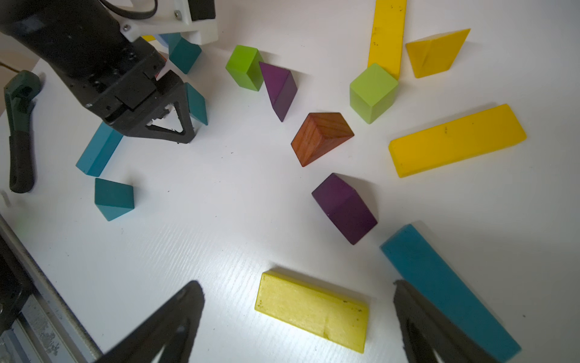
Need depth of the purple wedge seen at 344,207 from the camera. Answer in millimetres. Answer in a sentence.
The range from the camera to the purple wedge seen at 344,207 is 162 millimetres.
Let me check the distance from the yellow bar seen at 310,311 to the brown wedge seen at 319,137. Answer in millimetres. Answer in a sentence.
distance from the yellow bar seen at 310,311 to the brown wedge seen at 319,137 is roughly 133 millimetres
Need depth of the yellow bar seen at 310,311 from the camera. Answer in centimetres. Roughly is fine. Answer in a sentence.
The distance from the camera to the yellow bar seen at 310,311 is 16 centimetres.
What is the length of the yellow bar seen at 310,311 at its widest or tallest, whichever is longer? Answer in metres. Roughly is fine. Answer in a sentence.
At its longest, the yellow bar seen at 310,311 measures roughly 0.09 metres.
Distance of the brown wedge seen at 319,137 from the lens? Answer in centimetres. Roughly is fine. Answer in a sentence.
The camera is separated from the brown wedge seen at 319,137 by 18 centimetres.
